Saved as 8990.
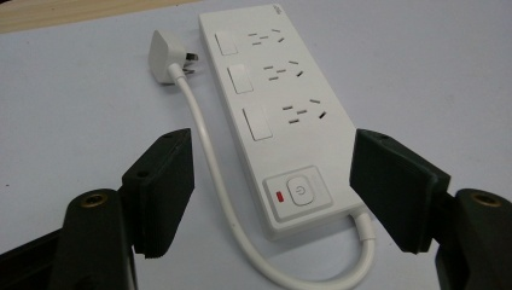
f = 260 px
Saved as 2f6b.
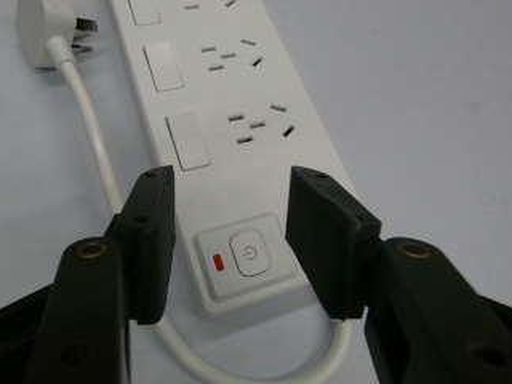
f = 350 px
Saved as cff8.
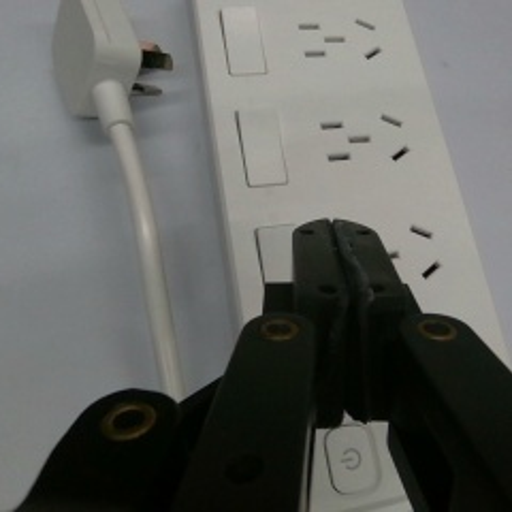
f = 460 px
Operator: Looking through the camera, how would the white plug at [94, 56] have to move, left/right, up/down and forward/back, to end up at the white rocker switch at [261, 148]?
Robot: right 2.1 in, down 1.1 in and forward 0.5 in
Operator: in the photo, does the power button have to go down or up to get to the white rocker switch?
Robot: up
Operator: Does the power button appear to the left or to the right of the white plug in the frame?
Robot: right
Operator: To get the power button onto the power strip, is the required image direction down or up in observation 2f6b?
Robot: up
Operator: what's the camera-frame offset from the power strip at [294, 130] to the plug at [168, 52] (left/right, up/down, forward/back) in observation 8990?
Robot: left 3.8 in, up 2.5 in and forward 0.7 in
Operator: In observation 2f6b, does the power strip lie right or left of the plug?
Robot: right
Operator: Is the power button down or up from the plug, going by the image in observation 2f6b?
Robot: down
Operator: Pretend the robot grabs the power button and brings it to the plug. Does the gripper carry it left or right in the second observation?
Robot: left
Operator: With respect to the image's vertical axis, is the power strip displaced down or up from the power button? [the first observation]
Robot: up
